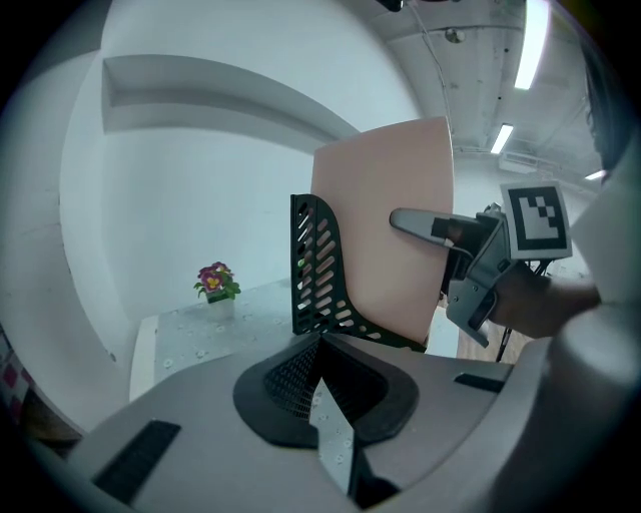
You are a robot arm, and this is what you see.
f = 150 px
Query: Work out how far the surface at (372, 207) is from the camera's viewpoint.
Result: 7.8 inches
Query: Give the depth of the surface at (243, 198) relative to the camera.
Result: 19.5 inches
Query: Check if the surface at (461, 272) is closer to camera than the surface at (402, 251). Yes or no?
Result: yes
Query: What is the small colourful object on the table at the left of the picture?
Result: A small potted flower
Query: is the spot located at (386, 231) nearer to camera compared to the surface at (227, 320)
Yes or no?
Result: yes
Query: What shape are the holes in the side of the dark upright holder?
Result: The holes are elongated slots with rounded ends.
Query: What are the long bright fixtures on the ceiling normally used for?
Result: Lighting the room
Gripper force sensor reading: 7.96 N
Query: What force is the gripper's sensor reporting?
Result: The gripper's force sensor is reporting 7.96 N.
